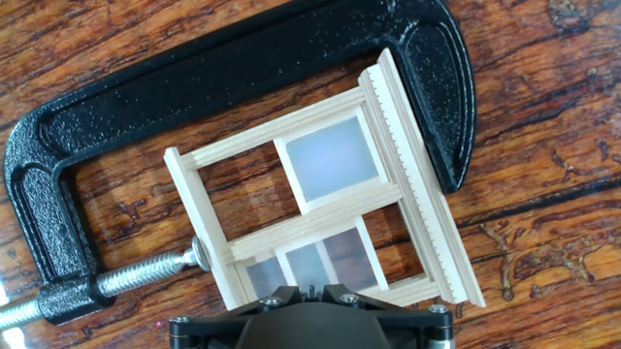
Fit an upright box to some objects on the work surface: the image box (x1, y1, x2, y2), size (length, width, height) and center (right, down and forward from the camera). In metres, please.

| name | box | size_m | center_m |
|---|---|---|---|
| miniature wooden window frame | [164, 49, 485, 309] | [0.152, 0.147, 0.023] | [0.008, 0.029, 0.274] |

